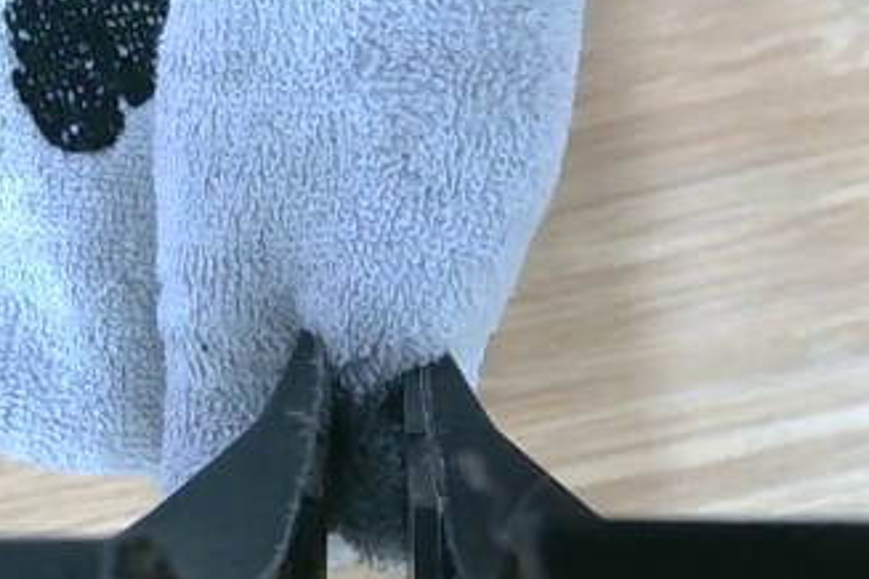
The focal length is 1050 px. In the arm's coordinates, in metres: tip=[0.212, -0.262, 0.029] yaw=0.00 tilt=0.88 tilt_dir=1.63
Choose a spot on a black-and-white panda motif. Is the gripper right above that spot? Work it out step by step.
Black-and-white panda motif: pixel (86, 9)
Spot straight below the gripper: (380, 375)
Error right in the picture ≈ -0.045 m
Error up in the picture ≈ 0.054 m
Picture right, in the arm's axes = (cos(yaw), sin(yaw)) = (cos(0.00), sin(0.00)) = (1.000, 0.000)
Picture up, in the arm's axes = (-sin(yaw), cos(yaw)) = (0.000, 1.000)
Move = error right × picture right + error up × picture up = -0.045 × (1.000, 0.000) + 0.054 × (0.000, 1.000) = (-0.045, 0.054) m
New position = tip + move = (0.212, -0.262) + (-0.045, 0.054) = (0.167, -0.208) m
Distance to move = √((-0.045)² + 0.054²) = 0.070 m
Lined up (within 0.02 m)? 0.070 ≥ 0.02, so no
